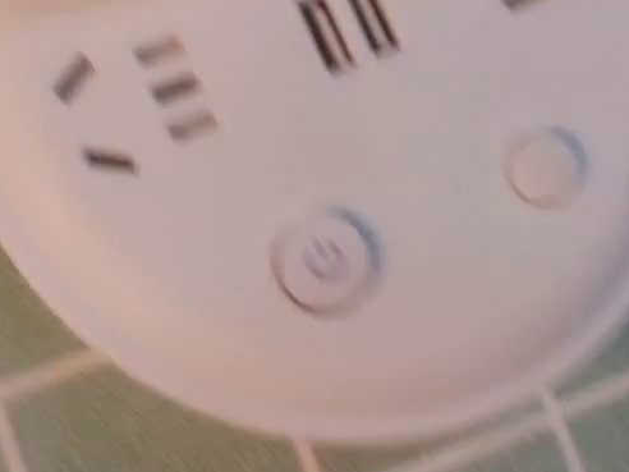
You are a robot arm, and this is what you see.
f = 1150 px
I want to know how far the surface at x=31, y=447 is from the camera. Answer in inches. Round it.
8
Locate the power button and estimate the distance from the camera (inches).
x=326, y=260, 7 inches
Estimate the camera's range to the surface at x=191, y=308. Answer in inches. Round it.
7
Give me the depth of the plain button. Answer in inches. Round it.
7
